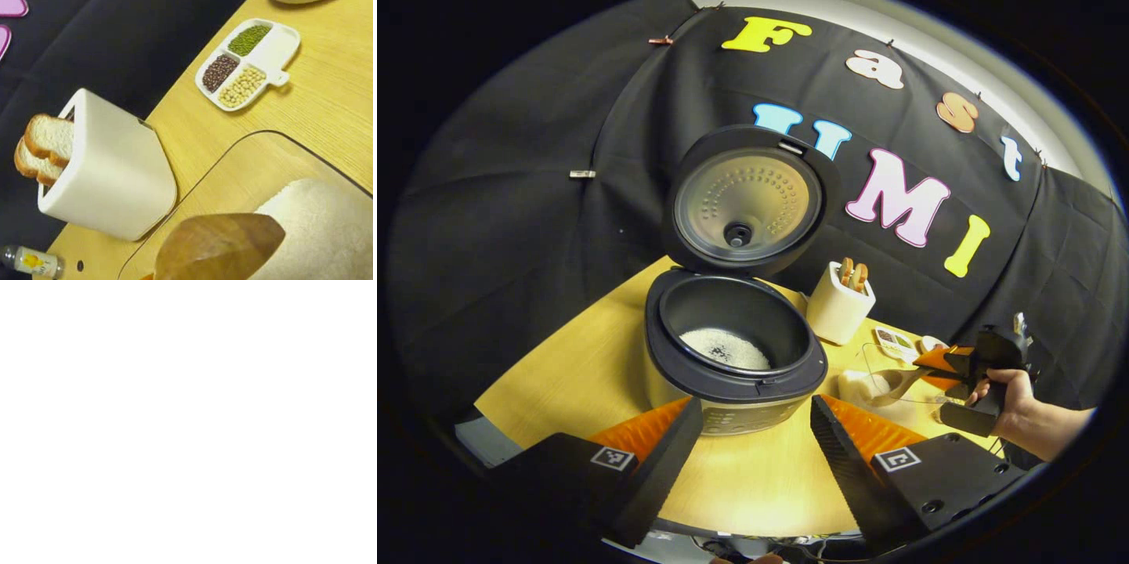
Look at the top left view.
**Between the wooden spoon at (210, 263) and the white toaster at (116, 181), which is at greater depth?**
The white toaster

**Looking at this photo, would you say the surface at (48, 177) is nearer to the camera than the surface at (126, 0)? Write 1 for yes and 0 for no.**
1

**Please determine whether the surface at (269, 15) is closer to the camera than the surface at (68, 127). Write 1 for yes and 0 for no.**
0

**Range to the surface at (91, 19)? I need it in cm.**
About 54.6cm

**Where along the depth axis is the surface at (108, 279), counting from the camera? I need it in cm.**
About 42.0cm

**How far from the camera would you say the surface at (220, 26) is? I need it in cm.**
About 67.0cm

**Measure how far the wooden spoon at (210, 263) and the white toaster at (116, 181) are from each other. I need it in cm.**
About 26.8cm

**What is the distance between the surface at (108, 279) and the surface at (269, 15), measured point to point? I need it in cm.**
About 56.3cm

